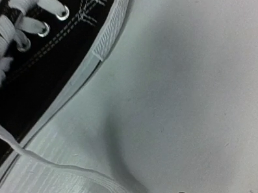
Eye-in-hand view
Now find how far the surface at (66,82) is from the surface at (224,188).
About 13.2 centimeters.
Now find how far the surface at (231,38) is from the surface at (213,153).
About 8.7 centimeters.
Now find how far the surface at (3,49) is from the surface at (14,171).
About 9.6 centimeters.
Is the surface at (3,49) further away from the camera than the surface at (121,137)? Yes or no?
No.
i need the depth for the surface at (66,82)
About 13.3 centimeters.
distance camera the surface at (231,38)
About 15.8 centimeters.
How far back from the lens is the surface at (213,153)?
About 14.8 centimeters.
